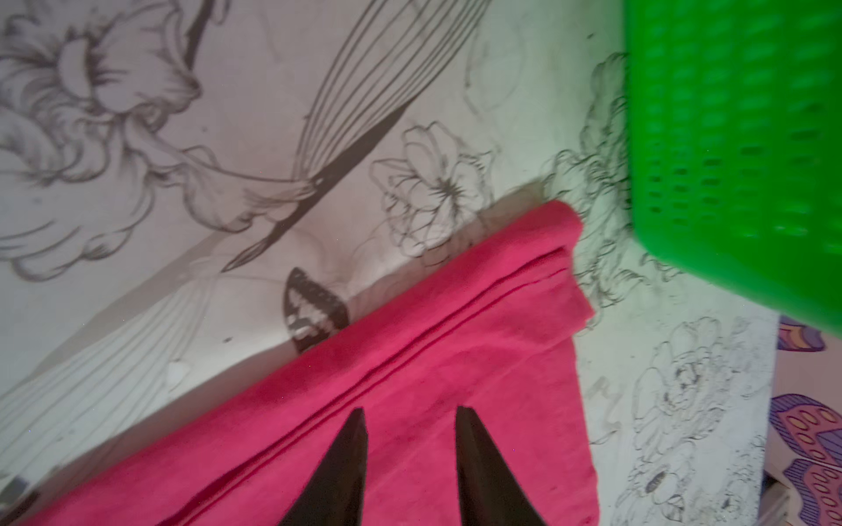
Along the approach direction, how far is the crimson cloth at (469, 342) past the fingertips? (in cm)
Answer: 3.9cm or so.
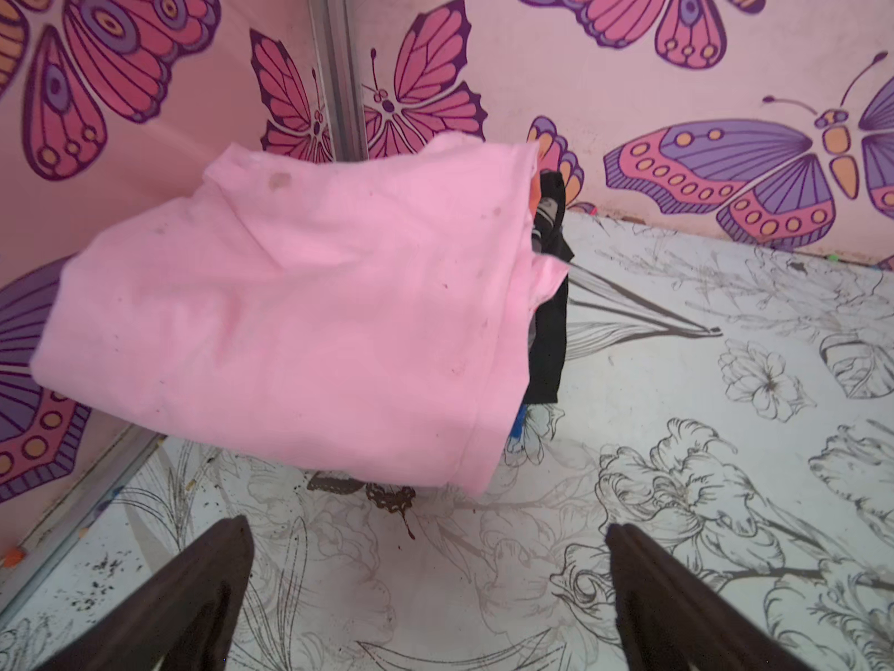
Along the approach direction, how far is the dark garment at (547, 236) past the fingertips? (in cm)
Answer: 20.5cm or so.
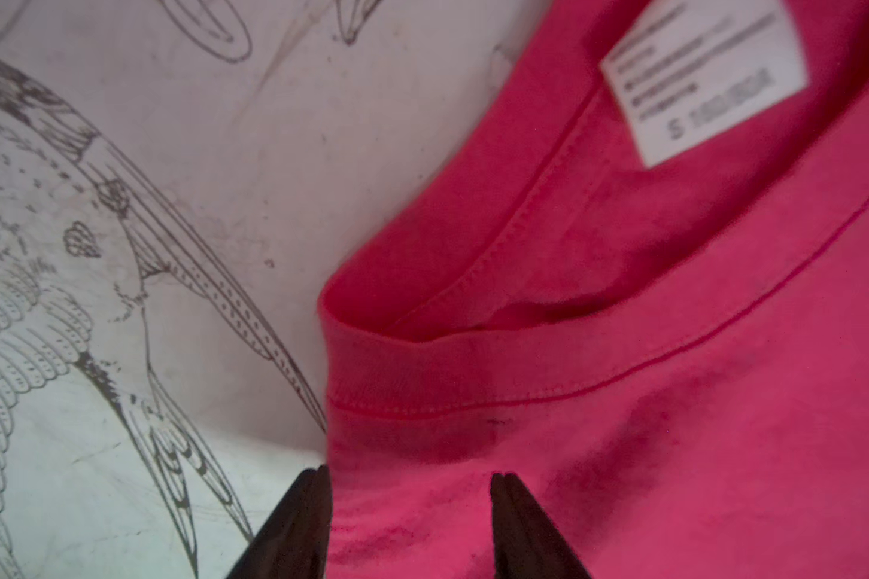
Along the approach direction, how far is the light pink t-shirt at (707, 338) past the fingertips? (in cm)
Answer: 0.9cm or so.
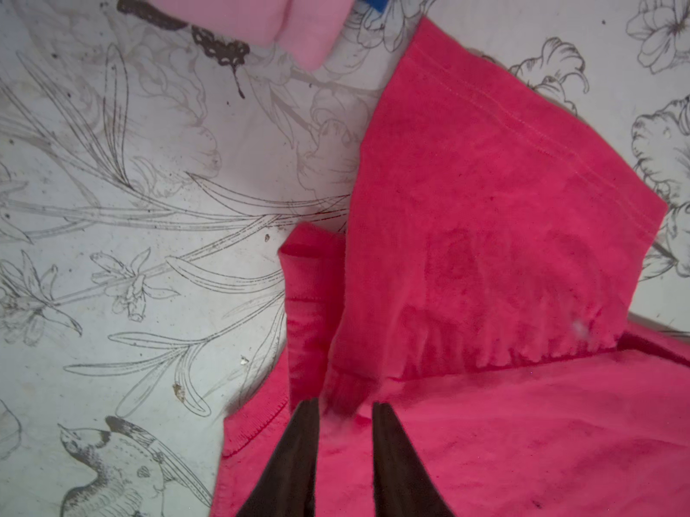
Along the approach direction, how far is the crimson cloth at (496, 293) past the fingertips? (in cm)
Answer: 8.3cm or so.
